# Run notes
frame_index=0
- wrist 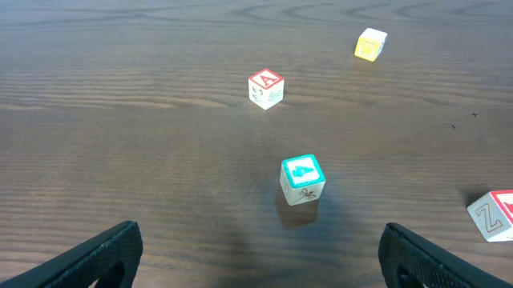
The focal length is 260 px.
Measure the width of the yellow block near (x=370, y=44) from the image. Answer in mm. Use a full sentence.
Edge to edge, the yellow block near (x=370, y=44) spans 35 mm.
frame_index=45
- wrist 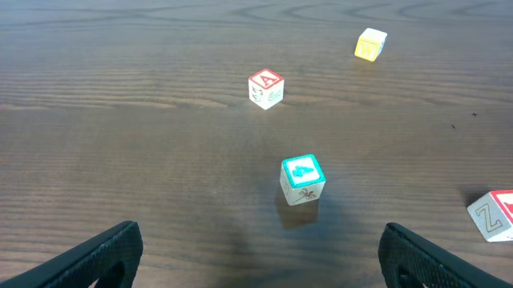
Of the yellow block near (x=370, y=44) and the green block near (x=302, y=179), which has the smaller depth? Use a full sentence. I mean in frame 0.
Looking at the yellow block near (x=370, y=44) and the green block near (x=302, y=179), what sits nearer the lens is the green block.
